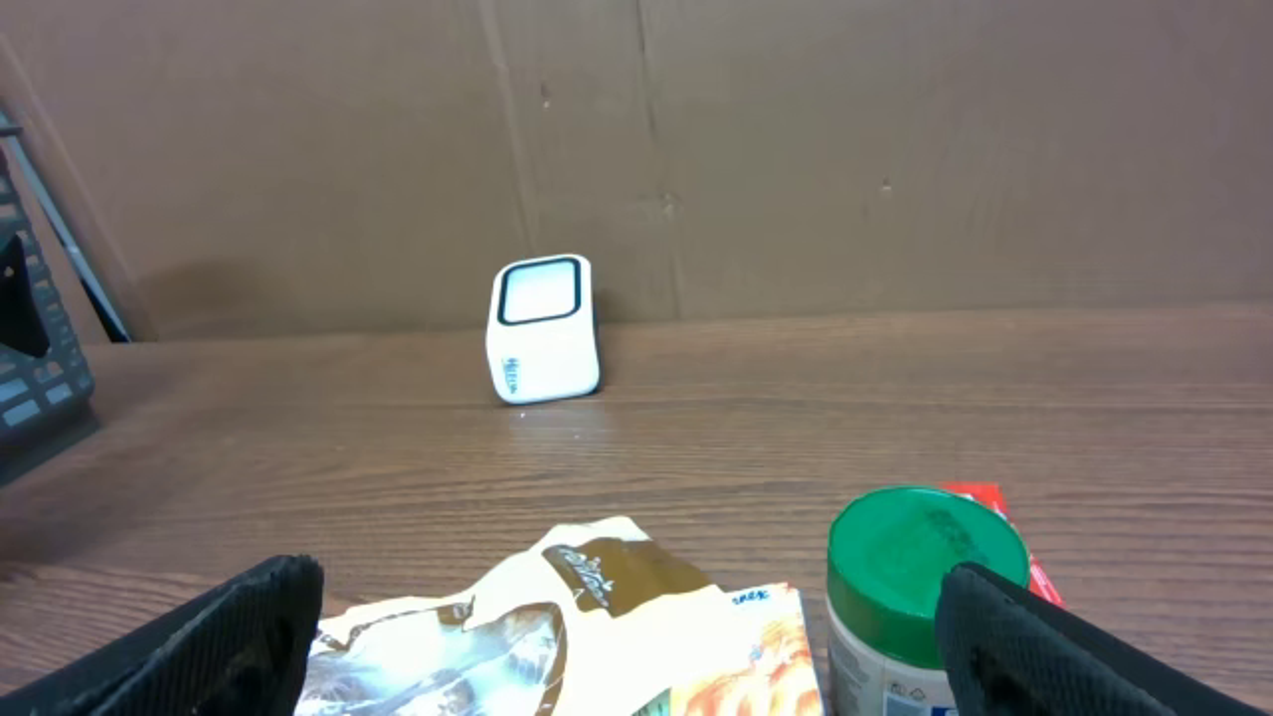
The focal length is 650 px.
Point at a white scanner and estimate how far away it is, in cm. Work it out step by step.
Position in the image: (542, 327)
Edges: (486, 335), (595, 324)
Size in the image = √((595 - 486)² + (335 - 324)²) = 110 px
Real size ≈ 9.0 cm
Distance = focal length × real size / size in the image = 650 × 9.0 / 110 = 53.2 cm
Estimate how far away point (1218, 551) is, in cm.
30.1
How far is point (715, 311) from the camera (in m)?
0.639
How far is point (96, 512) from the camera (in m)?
0.495
